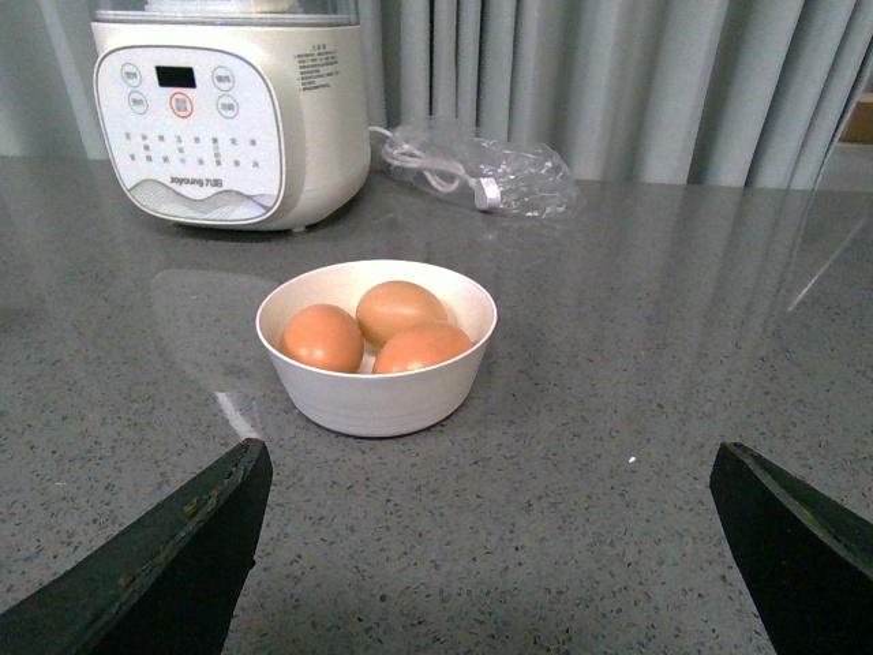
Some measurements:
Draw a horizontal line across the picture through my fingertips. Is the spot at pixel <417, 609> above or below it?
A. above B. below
B.

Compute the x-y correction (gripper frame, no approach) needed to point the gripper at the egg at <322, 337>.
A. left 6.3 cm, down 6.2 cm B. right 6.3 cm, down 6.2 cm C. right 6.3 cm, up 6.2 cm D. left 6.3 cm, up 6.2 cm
A.

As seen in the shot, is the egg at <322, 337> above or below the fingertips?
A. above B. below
A.

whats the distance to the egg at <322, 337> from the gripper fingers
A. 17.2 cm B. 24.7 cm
A.

